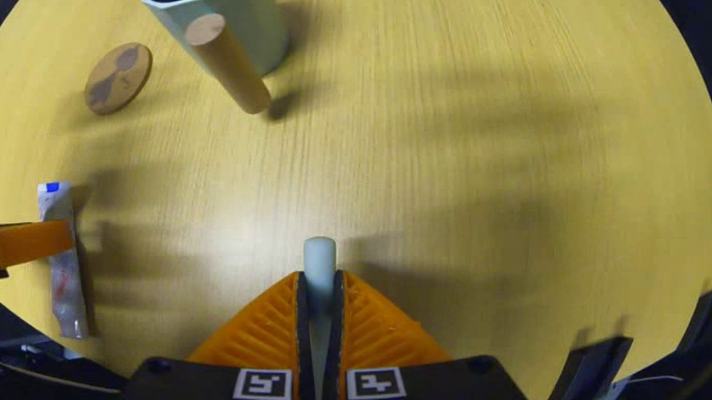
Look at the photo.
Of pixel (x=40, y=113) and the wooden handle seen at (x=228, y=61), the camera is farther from pixel (x=40, y=113).
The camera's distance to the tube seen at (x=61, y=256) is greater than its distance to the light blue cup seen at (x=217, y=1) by 5.2 cm.
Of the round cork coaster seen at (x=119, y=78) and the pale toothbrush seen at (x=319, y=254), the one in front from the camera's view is the pale toothbrush.
